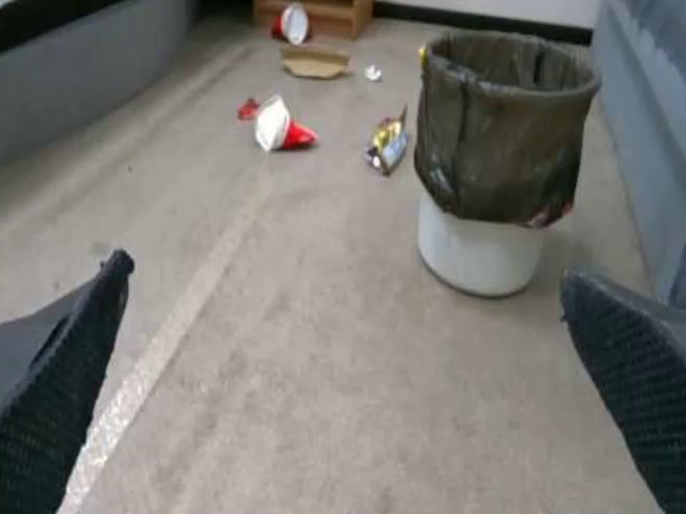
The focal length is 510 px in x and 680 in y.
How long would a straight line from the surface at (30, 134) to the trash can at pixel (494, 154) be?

98 centimetres

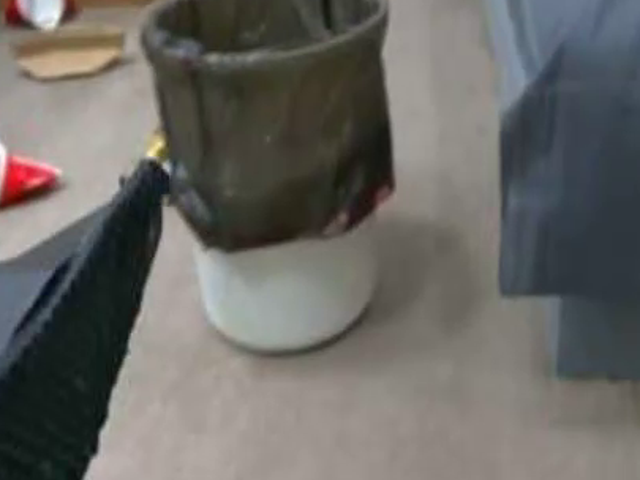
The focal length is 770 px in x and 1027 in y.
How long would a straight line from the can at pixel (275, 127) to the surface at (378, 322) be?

23 centimetres

